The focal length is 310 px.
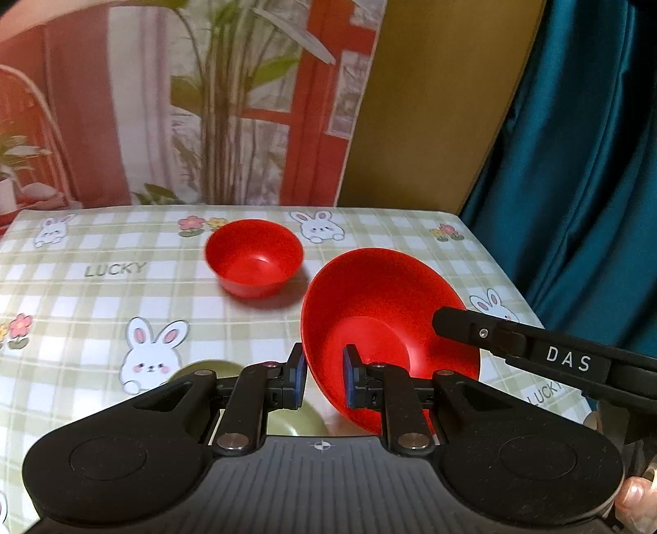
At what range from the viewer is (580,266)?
477 millimetres

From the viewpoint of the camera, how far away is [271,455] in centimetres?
5.4

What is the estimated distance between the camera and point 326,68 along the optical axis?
14.29 inches

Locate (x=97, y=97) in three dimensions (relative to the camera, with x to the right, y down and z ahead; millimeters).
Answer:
(-325, -246, 288)

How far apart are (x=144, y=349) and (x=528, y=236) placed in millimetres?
673

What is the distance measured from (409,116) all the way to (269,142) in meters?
0.229

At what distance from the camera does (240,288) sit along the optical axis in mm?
308

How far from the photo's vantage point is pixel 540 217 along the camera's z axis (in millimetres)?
505

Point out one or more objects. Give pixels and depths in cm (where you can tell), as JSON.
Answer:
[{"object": "teal curtain", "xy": [582, 164]}, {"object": "wide plate", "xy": [381, 311], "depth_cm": 21.3}, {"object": "backdrop", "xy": [164, 102], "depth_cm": 33.9}]

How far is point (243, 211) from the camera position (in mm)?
463

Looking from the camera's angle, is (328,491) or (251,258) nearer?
(328,491)

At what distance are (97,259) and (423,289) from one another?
38.6cm

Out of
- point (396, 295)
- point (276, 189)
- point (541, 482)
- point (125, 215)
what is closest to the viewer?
point (541, 482)

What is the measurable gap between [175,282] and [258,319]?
111 millimetres

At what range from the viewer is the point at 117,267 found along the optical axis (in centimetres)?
32.1

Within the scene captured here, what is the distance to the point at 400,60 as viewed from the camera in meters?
0.376

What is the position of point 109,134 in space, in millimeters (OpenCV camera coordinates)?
(-326, -205, 340)

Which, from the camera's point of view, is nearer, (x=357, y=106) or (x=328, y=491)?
(x=328, y=491)
